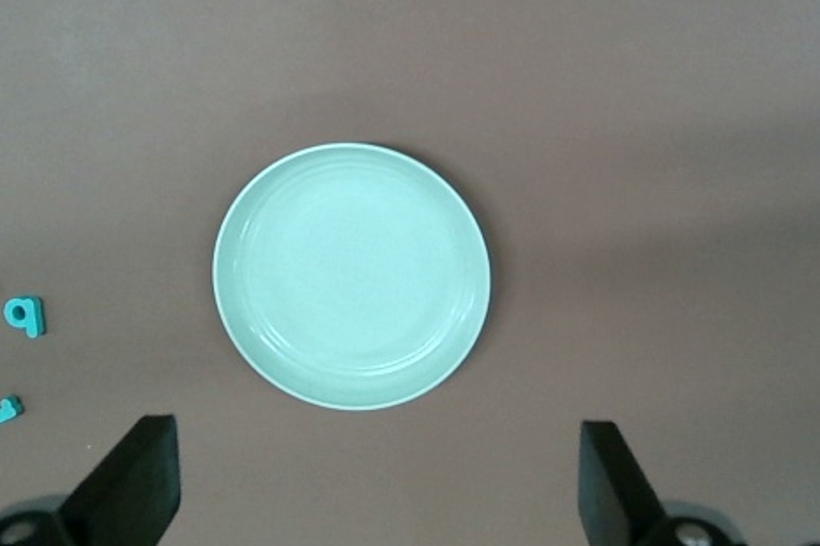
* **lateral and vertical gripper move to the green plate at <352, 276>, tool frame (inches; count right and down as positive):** (-1.7, 1.8)
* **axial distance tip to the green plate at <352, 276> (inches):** 13.5
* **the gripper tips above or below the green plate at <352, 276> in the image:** below
